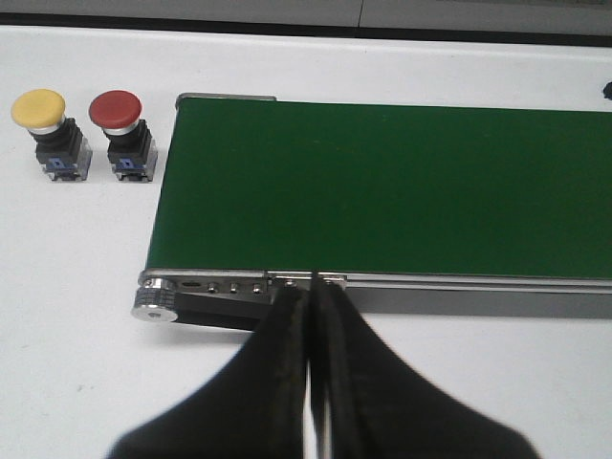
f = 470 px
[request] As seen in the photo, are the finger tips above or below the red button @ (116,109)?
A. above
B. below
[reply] B
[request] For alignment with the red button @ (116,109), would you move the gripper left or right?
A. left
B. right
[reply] A
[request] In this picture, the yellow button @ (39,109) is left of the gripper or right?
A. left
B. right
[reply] A
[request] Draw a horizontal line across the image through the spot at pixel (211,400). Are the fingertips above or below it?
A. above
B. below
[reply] A
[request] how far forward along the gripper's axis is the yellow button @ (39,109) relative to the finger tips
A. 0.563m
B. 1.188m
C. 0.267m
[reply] C
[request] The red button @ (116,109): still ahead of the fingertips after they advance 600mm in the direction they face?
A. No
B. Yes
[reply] A
